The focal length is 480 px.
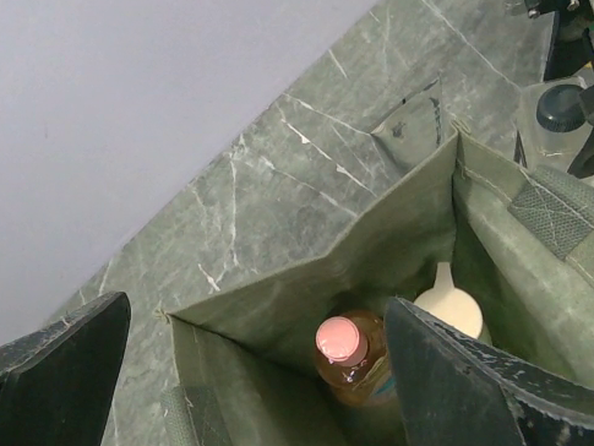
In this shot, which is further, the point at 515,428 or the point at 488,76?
the point at 488,76

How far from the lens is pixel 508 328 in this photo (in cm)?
40.2

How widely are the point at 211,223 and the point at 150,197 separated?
0.101 m

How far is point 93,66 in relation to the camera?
507 millimetres

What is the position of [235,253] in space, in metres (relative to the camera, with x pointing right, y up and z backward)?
(-0.081, -0.040, -0.627)

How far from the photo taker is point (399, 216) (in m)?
0.304

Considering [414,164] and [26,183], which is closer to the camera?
[414,164]

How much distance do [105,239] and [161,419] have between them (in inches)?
10.43

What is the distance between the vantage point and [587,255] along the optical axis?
0.810 ft

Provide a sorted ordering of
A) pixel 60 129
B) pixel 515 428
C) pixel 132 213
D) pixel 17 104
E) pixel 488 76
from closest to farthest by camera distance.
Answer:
pixel 515 428
pixel 17 104
pixel 60 129
pixel 488 76
pixel 132 213

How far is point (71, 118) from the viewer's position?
0.526 meters

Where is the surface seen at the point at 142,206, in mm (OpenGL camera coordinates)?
(-222, 24, -678)

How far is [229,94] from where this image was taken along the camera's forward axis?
655mm

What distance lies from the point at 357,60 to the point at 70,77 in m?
0.385

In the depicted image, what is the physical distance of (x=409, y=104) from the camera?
409 millimetres

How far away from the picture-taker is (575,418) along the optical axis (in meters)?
0.067

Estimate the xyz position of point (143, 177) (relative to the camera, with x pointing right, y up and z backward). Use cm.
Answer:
(-20.9, 6.3, -64.5)

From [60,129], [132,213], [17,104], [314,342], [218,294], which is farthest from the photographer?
[132,213]

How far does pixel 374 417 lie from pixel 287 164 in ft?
1.109

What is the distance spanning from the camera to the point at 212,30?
1.887 feet

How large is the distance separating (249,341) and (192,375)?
89mm

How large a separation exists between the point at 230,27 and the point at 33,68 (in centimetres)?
23.5
